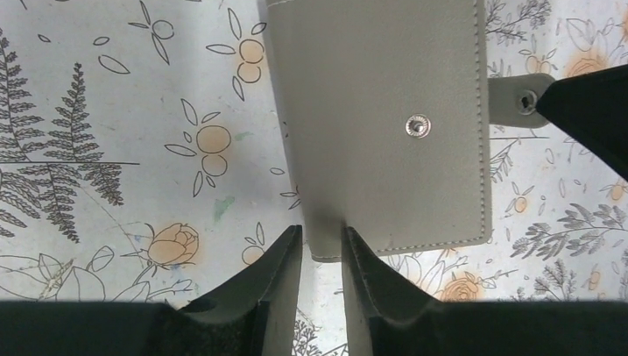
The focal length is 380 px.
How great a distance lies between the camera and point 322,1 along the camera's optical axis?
0.422 feet

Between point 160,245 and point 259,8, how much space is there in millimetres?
98

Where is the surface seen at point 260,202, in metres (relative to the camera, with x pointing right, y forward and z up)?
(-0.022, 0.157, -0.010)

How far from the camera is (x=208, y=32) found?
0.140 meters

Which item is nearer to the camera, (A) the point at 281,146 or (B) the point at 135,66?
(B) the point at 135,66

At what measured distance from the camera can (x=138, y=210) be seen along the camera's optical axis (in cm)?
14.1

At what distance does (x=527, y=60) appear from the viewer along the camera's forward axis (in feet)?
0.642

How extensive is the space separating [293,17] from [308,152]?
4.8 cm

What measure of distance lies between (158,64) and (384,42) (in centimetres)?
8.0

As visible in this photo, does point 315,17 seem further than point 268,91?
No

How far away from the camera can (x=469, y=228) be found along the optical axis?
0.490 ft

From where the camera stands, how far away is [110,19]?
0.422 feet

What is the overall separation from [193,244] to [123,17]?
85mm

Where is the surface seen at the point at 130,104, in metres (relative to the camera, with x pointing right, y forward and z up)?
(-0.065, 0.135, 0.026)

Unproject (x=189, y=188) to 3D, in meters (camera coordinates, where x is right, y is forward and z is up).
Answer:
(-0.048, 0.146, -0.004)

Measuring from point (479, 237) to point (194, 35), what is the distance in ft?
0.442

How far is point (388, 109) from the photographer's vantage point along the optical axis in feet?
0.450

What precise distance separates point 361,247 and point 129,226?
0.283 ft

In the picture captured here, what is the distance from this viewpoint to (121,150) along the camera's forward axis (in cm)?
13.6

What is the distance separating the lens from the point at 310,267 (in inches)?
6.71
